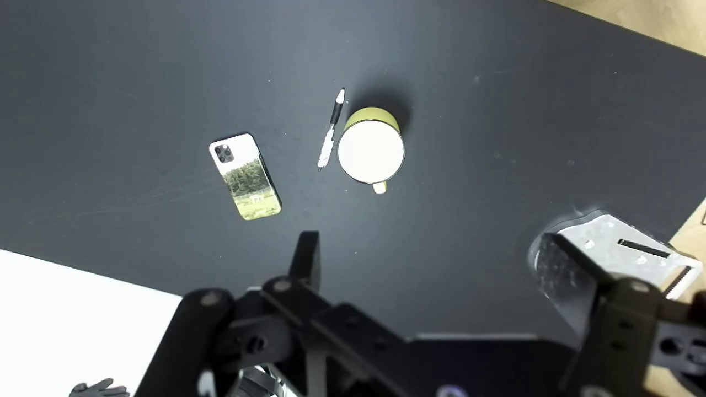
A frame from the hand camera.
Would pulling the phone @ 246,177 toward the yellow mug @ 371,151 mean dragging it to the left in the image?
No
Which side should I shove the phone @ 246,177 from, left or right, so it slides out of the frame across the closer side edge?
Right
